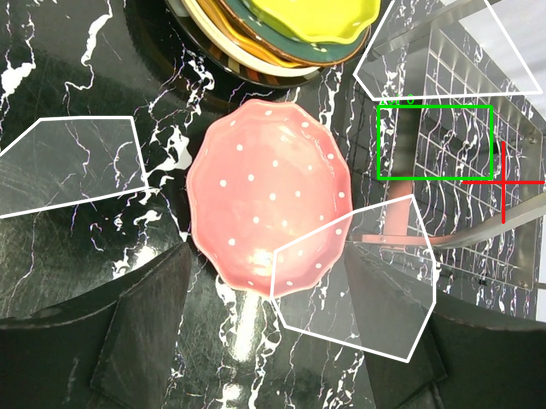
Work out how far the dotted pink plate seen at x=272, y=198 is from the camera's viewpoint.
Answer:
around 34.2 centimeters
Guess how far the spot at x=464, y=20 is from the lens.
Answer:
around 58.3 centimeters
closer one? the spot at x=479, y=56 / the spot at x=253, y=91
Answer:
the spot at x=253, y=91
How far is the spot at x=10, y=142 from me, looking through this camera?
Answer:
around 23.2 centimeters
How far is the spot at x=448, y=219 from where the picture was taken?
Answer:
around 55.1 centimeters
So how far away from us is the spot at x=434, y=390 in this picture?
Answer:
around 7.1 centimeters
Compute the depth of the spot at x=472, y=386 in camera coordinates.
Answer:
around 6.0 centimeters
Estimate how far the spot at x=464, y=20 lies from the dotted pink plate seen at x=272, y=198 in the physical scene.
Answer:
around 52.6 centimeters
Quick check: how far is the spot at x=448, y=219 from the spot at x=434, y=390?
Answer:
around 54.4 centimeters
